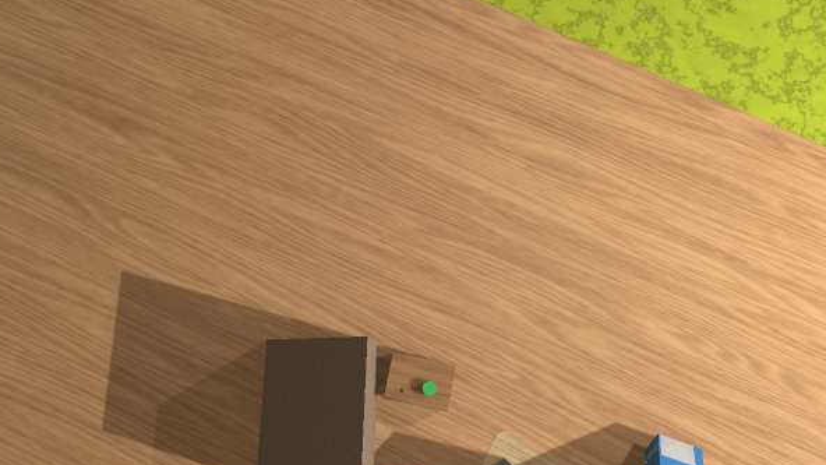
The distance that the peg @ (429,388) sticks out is 0.3 inches.
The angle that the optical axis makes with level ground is 78 deg.
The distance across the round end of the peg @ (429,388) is 0.6 inches.
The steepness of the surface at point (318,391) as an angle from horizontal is 52 deg.
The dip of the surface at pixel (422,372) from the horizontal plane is 0 deg.
